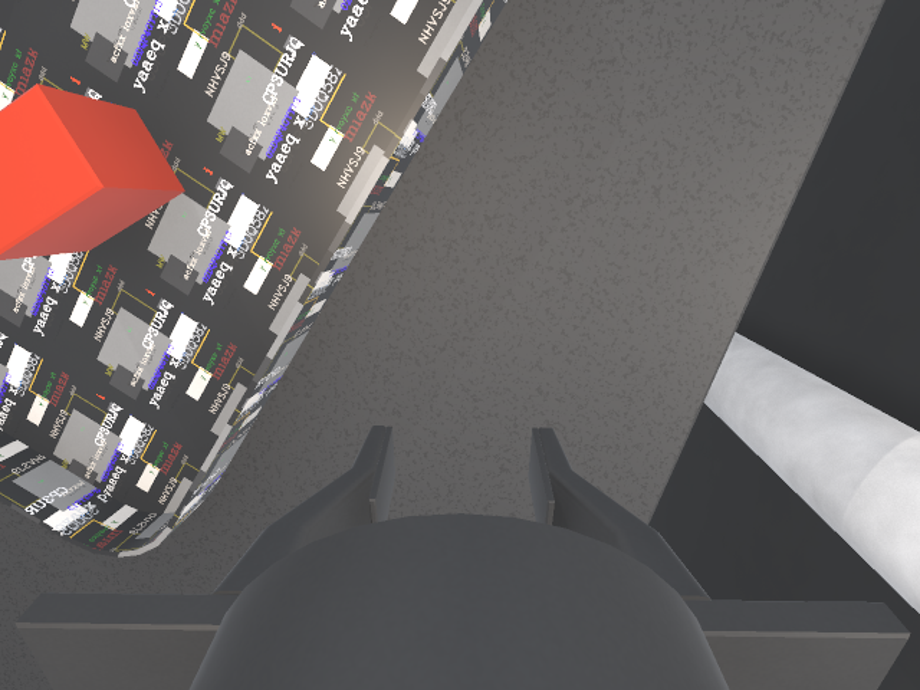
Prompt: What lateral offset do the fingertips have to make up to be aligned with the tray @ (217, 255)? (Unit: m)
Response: 0.098 m left.

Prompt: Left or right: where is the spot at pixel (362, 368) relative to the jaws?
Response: Left.

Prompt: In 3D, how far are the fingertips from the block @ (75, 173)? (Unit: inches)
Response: 5.7 in.

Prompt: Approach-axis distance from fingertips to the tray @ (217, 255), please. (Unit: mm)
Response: 88 mm.

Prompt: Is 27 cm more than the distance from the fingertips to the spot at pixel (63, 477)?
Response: Yes.

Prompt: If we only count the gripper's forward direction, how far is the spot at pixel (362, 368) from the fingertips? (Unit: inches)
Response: 3.1 in.

